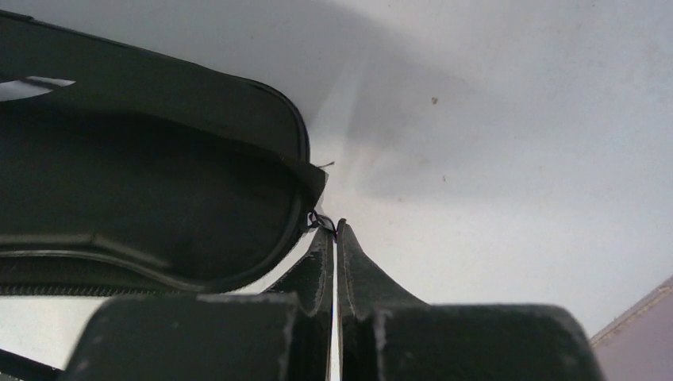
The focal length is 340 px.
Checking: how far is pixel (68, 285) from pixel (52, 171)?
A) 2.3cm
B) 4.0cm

B) 4.0cm

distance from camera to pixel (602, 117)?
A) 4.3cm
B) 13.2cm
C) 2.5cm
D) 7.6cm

B) 13.2cm

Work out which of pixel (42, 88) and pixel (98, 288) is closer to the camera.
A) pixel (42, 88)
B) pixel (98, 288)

B) pixel (98, 288)

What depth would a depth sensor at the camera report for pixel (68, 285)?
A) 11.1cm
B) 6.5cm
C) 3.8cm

A) 11.1cm

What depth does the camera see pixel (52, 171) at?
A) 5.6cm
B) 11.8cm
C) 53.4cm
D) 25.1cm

B) 11.8cm

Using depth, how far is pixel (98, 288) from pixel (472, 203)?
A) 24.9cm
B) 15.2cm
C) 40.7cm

B) 15.2cm

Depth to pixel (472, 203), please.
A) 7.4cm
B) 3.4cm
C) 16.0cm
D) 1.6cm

C) 16.0cm

